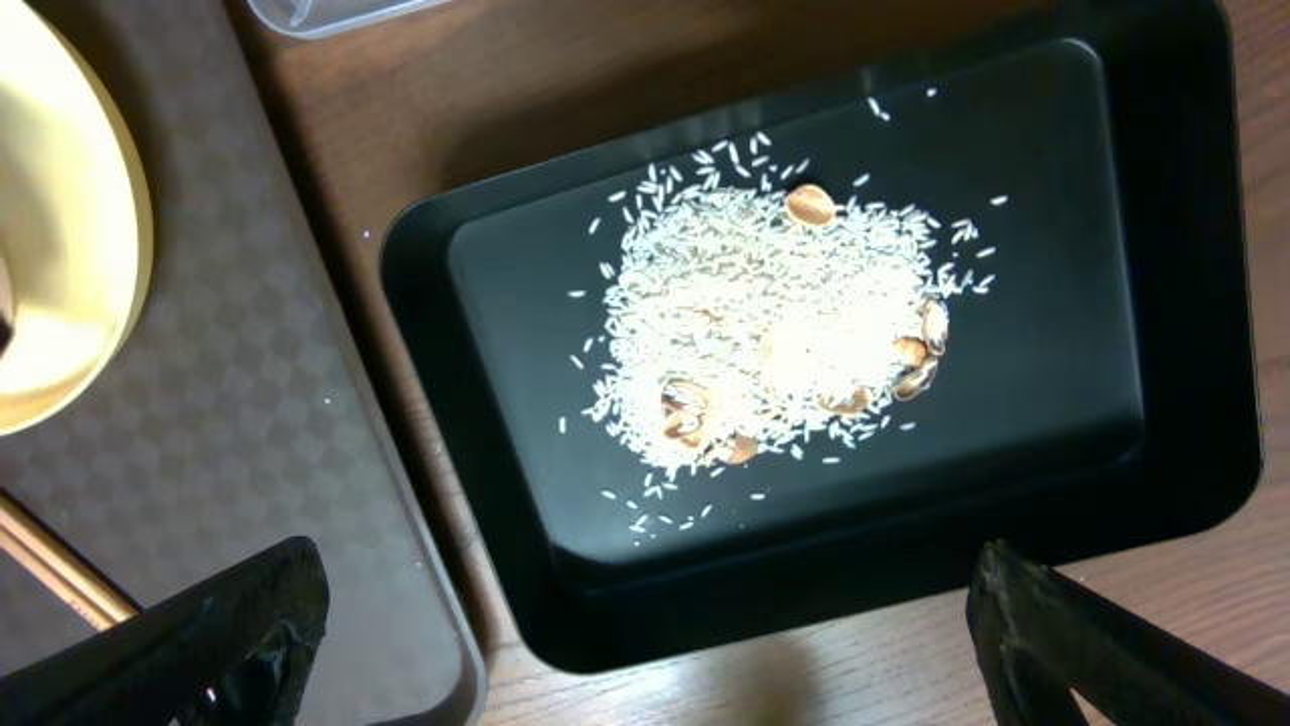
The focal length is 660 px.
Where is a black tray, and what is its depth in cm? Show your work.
Location: (1149, 240)
Endpoints: (441, 430), (1243, 240)
Size in pixels = √((1243 − 441)² + (430 − 240)²) = 824 px
Real size ≈ 27.0 cm
Distance = focal length × real size / size in pixels = 660 × 27.0 / 824 = 21.6 cm
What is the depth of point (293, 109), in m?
0.242
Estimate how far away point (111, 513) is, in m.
0.283
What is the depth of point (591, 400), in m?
0.263
